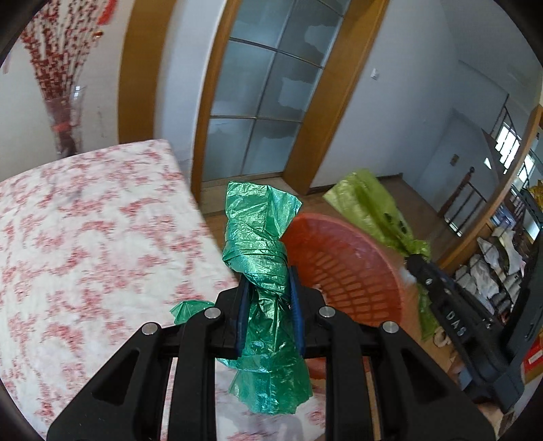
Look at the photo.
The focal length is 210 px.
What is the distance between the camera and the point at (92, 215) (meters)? Roughly 0.222m from the viewpoint.
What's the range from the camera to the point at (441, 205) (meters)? It's about 3.363m away.
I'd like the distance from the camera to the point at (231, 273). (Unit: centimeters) I'd say 24.1cm.
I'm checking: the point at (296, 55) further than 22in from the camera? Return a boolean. True
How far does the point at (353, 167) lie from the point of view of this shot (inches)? 80.5in or so.
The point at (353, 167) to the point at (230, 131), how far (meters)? I'd say 1.357m.
